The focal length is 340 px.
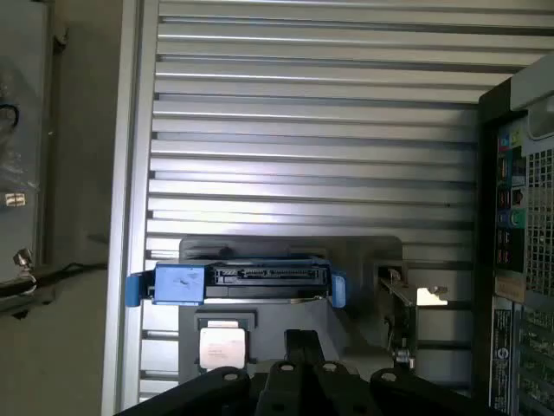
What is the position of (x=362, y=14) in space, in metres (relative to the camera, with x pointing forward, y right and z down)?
(0.347, 0.088, -0.203)

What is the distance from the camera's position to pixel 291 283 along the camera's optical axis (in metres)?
0.183

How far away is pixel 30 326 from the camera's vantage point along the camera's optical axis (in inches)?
46.85

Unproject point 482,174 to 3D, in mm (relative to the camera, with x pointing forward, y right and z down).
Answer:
(322, 197, -36)

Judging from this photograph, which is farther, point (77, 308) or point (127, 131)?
point (77, 308)

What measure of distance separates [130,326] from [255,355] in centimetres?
12.9

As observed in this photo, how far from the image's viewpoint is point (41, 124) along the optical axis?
3.544ft

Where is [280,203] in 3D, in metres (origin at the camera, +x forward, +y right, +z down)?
(0.343, 0.005, -0.009)

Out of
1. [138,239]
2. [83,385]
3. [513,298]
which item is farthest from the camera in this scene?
[83,385]

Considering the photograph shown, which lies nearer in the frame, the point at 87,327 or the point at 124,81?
the point at 124,81

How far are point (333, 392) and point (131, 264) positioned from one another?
11.72 inches

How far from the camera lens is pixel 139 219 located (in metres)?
0.343

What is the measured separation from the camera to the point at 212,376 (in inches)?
3.97

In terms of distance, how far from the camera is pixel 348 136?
0.345 meters

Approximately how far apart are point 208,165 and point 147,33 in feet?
0.503

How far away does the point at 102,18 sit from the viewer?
122.1 cm

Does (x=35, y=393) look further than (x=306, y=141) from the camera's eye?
Yes

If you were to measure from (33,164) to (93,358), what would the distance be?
2.255 feet

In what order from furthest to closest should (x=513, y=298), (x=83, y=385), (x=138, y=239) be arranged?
(x=83, y=385) > (x=138, y=239) > (x=513, y=298)

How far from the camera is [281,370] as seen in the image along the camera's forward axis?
10.4 centimetres

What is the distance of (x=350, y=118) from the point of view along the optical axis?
345 mm

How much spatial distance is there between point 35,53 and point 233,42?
3.629 feet

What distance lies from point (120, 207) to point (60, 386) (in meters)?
1.206
